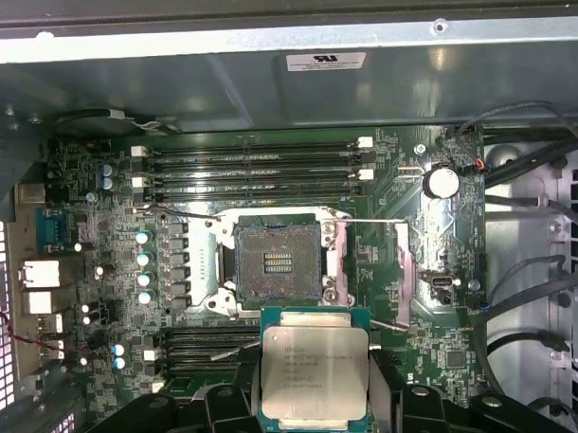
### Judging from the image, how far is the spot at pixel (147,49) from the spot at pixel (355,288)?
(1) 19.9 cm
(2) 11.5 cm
1

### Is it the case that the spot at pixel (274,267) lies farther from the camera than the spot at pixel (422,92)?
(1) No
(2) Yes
2

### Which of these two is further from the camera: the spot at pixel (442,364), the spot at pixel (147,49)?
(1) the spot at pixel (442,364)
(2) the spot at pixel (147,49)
1

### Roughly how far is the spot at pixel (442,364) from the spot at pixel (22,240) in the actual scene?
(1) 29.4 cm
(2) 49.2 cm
1

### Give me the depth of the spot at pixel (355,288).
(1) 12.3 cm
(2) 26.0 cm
2

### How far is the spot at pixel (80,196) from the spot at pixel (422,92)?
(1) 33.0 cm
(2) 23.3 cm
2

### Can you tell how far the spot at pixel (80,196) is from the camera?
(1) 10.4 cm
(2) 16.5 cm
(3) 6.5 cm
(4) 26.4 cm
4

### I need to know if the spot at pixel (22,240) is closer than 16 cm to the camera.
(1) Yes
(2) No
2

